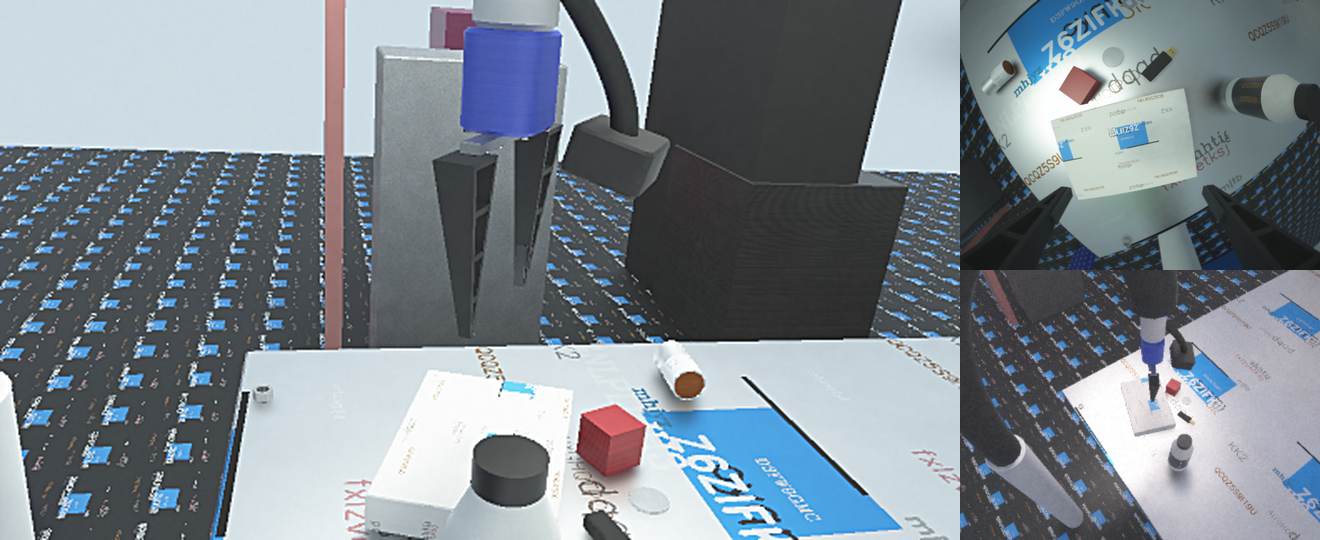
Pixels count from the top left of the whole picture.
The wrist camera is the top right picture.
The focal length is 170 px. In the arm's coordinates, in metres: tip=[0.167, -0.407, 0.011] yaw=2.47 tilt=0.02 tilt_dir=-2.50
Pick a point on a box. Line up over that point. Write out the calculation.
Box: pixel (1127, 145)
Spot straight below the gripper: (1136, 145)
Error right in the picture ≈ -0.010 m
Error up in the picture ≈ 0.001 m
Picture right, in the arm's axes = (cos(yaw), sin(yaw)) = (cos(2.47), sin(2.47)) = (-0.783, 0.622)
Picture up, in the arm's axes = (-sin(yaw), cos(yaw)) = (-0.622, -0.783)
Move = error right × picture right + error up × picture up = -0.010 × (-0.783, 0.622) + 0.001 × (-0.622, -0.783) = (0.007, -0.007) m
New position = tip + move = (0.167, -0.407) + (0.007, -0.007) = (0.174, -0.414) m
Length of the move = √(0.007² + (-0.007)²) = 0.010 m
Lined up already (within 0.02 m)? 0.010 < 0.02, so yes
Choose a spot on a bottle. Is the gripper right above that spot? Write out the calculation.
Bottle: pixel (1274, 98)
Spot straight below the gripper: (1136, 145)
Error right in the picture ≈ 0.115 m
Error up in the picture ≈ 0.057 m
Picture right, in the arm's axes = (cos(yaw), sin(yaw)) = (cos(2.47), sin(2.47)) = (-0.783, 0.622)
Picture up, in the arm's axes = (-sin(yaw), cos(yaw)) = (-0.622, -0.783)
Move = error right × picture right + error up × picture up = 0.115 × (-0.783, 0.622) + 0.057 × (-0.622, -0.783) = (-0.125, 0.027) m
New position = tip + move = (0.167, -0.407) + (-0.125, 0.027) = (0.042, -0.380) m
Length of the move = √((-0.125)² + 0.027²) = 0.128 m
Lined up (within 0.02 m)? 0.128 ≥ 0.02, so no
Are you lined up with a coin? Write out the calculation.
Coin: pixel (1112, 57)
Spot straight below the gripper: (1136, 145)
Error right in the picture ≈ -0.026 m
Error up in the picture ≈ 0.098 m
Picture right, in the arm's axes = (cos(yaw), sin(yaw)) = (cos(2.47), sin(2.47)) = (-0.783, 0.622)
Picture up, in the arm's axes = (-sin(yaw), cos(yaw)) = (-0.622, -0.783)
Move = error right × picture right + error up × picture up = -0.026 × (-0.783, 0.622) + 0.098 × (-0.622, -0.783) = (-0.041, -0.093) m
New position = tip + move = (0.167, -0.407) + (-0.041, -0.093) = (0.126, -0.500) m
Length of the move = √((-0.041)² + (-0.093)²) = 0.102 m
Lined up (within 0.02 m)? 0.102 ≥ 0.02, so no
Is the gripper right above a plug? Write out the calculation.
Plug: pixel (1158, 64)
Spot straight below the gripper: (1136, 145)
Error right in the picture ≈ 0.024 m
Error up in the picture ≈ 0.088 m
Picture right, in the arm's axes = (cos(yaw), sin(yaw)) = (cos(2.47), sin(2.47)) = (-0.783, 0.622)
Picture up, in the arm's axes = (-sin(yaw), cos(yaw)) = (-0.622, -0.783)
Move = error right × picture right + error up × picture up = 0.024 × (-0.783, 0.622) + 0.088 × (-0.622, -0.783) = (-0.074, -0.054) m
New position = tip + move = (0.167, -0.407) + (-0.074, -0.054) = (0.093, -0.461) m
Length of the move = √((-0.074)² + (-0.054)²) = 0.092 m
Lined up (within 0.02 m)? 0.092 ≥ 0.02, so no
